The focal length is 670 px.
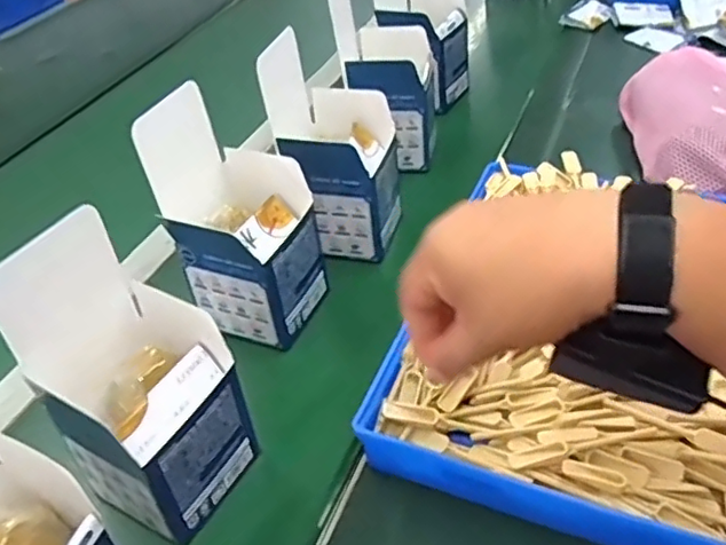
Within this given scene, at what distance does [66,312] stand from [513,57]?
3.176ft

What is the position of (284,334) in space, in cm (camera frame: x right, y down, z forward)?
(-6.1, 4.9, 52.5)

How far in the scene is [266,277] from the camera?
1.593 feet

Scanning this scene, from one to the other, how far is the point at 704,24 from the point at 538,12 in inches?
12.57

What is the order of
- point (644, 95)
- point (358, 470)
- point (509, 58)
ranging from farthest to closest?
point (509, 58) → point (644, 95) → point (358, 470)

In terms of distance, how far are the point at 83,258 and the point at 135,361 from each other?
7.0cm

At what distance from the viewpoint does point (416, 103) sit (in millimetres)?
671

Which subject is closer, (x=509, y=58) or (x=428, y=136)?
(x=428, y=136)

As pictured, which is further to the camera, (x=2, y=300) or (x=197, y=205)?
(x=197, y=205)

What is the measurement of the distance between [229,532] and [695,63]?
62.4cm

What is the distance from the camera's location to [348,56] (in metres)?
0.66

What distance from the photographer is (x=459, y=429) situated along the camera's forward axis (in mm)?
435

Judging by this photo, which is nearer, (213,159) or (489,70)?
(213,159)

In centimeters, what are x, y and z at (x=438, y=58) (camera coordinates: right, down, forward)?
(8.6, -24.4, 77.0)

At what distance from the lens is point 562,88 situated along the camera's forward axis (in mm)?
831

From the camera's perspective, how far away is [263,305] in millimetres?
507

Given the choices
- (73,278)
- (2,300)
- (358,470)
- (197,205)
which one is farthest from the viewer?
(197,205)

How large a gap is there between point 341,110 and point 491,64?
646 millimetres

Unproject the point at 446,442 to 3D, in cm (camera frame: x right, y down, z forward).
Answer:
(5.2, 10.6, 42.1)

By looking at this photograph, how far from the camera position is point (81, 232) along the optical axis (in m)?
0.39

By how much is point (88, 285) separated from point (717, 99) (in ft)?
1.91

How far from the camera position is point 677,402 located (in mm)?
308

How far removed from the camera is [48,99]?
91.7 centimetres
